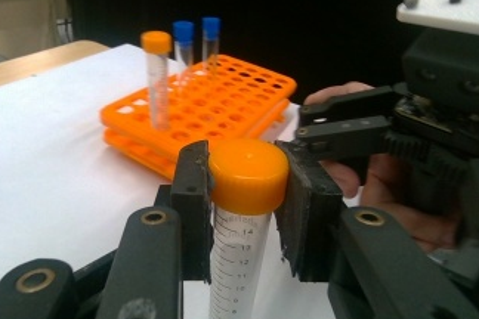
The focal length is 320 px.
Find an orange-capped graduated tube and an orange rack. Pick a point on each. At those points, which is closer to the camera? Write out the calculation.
Orange-capped graduated tube: pixel (154, 39), depth ≈ 23.9 cm
Orange rack: pixel (231, 101), depth ≈ 34.9 cm
Comparison: 23.9 < 34.9
Closer to the camera: orange-capped graduated tube
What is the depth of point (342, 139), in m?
0.176
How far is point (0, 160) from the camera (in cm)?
29.7
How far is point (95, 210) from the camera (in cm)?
26.8
